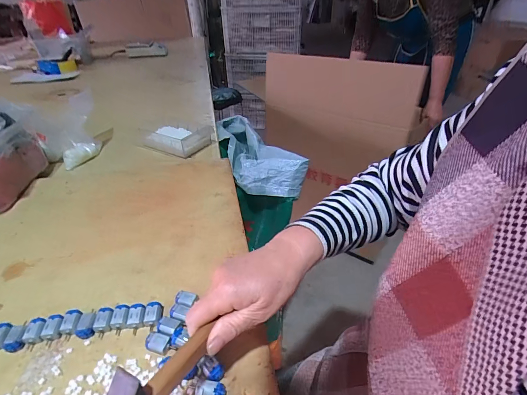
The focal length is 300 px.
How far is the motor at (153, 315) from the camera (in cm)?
37.1
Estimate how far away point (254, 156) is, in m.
0.69
